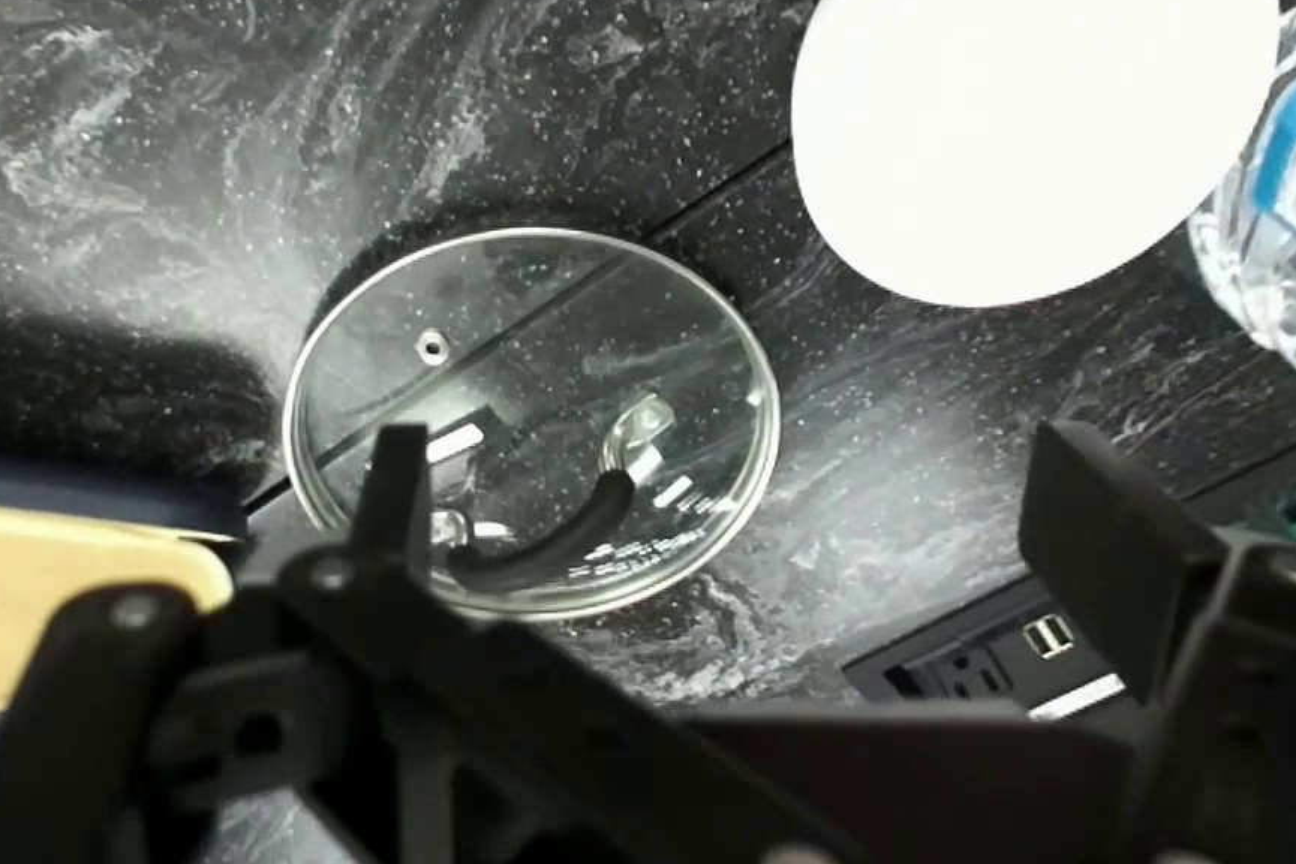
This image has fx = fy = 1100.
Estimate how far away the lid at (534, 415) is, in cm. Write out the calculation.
True size ≈ 16.7 cm
Edges: (342, 301), (733, 534)
Size in pixels = sqrt((733 - 342)^2 + (534 - 301)^2) = 455 px
Distance = focal length * true size / size in pixels = 1100 * 16.7 / 455 = 40.4 cm
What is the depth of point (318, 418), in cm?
38.3
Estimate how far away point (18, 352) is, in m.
0.365
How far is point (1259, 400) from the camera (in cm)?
39.2
